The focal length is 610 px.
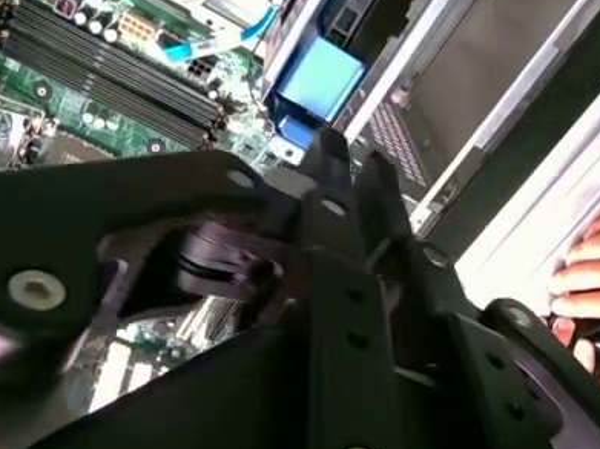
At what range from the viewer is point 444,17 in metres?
0.365

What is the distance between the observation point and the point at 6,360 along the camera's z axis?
66 mm

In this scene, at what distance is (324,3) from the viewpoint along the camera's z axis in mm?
223

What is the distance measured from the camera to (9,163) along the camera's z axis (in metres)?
0.386

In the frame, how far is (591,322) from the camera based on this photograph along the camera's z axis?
0.447m

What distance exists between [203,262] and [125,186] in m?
0.022

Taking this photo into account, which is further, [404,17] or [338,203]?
[404,17]

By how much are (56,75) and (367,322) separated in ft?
1.072

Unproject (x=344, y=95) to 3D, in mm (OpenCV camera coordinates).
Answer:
(17, -48, 227)

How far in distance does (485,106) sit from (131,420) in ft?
0.792

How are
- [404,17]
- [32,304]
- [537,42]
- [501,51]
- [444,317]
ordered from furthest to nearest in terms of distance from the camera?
1. [501,51]
2. [537,42]
3. [404,17]
4. [444,317]
5. [32,304]

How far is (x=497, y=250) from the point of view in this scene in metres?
0.461

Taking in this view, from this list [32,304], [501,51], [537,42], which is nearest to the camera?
[32,304]

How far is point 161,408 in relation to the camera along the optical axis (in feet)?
0.230

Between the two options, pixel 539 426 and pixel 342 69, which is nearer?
pixel 539 426

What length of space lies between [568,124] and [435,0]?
0.218ft

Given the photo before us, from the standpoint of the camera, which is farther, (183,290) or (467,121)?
(467,121)

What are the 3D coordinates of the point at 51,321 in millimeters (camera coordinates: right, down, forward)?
(-28, 11, 68)

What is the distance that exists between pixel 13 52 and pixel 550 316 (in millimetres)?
426

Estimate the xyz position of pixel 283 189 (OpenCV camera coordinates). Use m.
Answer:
(-0.003, -0.007, 0.118)

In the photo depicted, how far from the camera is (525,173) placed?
23.0 cm

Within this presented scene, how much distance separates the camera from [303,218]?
0.111 m

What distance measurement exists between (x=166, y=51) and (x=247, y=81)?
0.063 m
